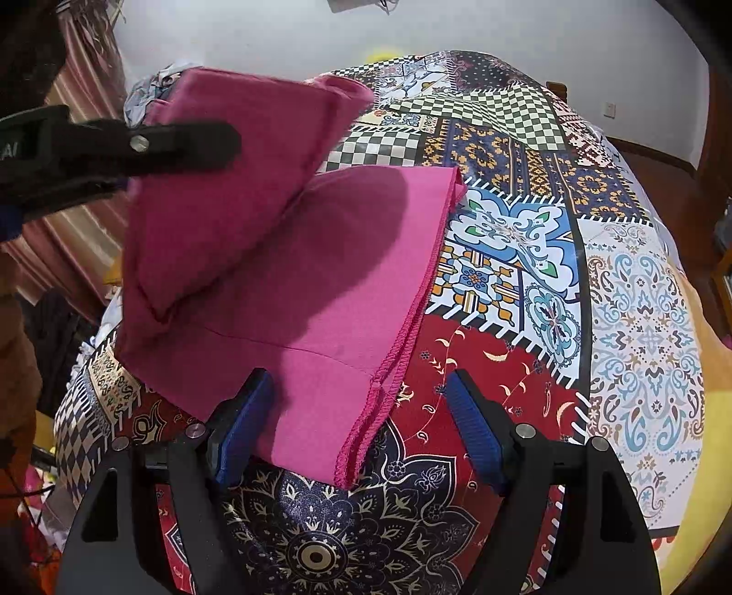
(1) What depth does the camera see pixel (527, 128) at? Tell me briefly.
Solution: 30.9 centimeters or so.
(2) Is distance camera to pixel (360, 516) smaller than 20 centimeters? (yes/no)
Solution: yes
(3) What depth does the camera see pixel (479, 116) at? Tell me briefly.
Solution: 31.1 centimeters.
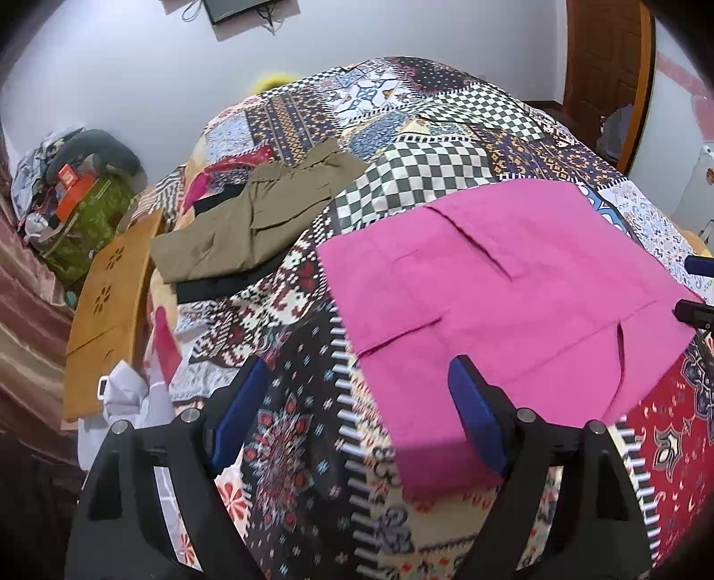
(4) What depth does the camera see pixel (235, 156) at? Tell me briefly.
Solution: 50.4 centimeters or so.
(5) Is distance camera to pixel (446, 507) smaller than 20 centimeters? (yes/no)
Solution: yes
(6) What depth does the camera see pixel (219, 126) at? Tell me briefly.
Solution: 53.7 centimeters.
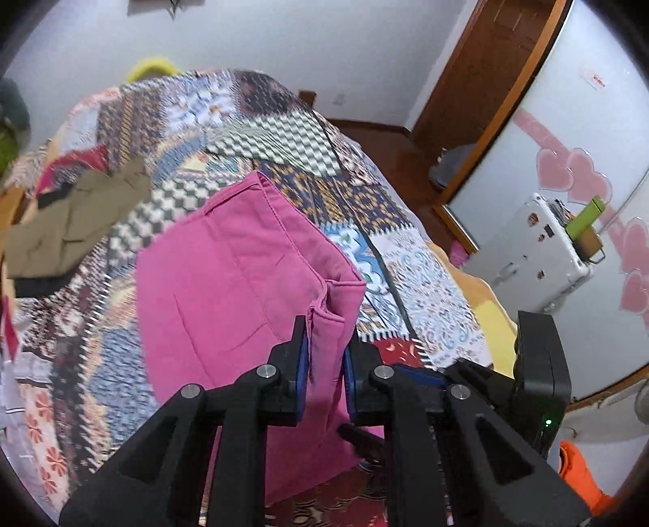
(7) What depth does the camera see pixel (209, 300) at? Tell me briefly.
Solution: 17.0 centimeters or so.
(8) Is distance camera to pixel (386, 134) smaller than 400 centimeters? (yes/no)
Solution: yes
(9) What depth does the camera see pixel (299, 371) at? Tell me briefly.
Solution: 7.5 centimeters.
